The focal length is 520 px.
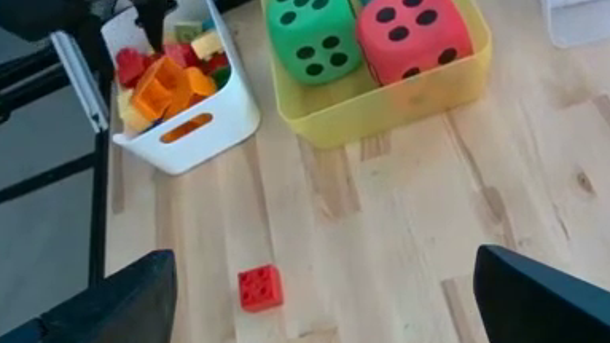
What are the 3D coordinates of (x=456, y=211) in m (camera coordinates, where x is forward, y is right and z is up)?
(0.428, 0.123, -0.033)

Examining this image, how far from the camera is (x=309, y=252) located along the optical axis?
456 millimetres

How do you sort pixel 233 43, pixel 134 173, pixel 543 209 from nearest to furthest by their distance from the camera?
pixel 543 209, pixel 134 173, pixel 233 43

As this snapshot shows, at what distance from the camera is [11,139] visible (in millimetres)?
2151

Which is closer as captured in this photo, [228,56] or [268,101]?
[228,56]

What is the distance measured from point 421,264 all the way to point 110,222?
0.337 m

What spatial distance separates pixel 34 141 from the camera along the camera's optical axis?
208.3 cm

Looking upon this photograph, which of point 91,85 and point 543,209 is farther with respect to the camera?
point 91,85

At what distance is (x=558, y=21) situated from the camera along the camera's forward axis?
0.480 m

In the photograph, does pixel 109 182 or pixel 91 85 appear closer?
pixel 109 182

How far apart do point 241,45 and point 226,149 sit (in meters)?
0.147

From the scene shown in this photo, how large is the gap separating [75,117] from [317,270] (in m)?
1.885

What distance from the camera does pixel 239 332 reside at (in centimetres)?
44.2

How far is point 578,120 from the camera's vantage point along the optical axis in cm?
43.0

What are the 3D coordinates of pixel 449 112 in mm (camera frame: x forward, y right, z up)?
(475, 130, 53)

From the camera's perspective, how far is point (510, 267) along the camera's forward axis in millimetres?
94

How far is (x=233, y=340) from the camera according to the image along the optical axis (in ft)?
1.446

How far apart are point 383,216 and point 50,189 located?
1.777 m

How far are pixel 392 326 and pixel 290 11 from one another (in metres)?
0.297

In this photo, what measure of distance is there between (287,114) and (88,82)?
29.9 cm

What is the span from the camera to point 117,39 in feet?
2.013

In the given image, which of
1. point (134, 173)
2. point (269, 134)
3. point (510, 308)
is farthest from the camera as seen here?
point (134, 173)

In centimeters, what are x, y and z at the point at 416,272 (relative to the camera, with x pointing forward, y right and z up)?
(41.5, 8.8, -8.0)
